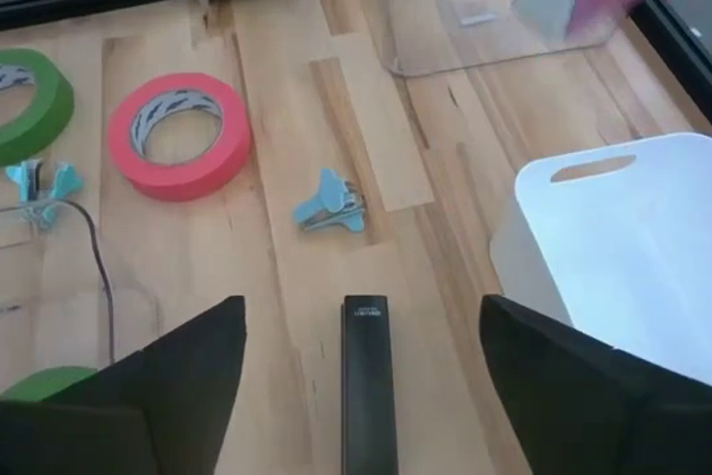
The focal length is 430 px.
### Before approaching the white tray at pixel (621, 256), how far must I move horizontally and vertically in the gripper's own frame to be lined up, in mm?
right by 210, down by 67

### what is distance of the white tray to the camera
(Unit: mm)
316

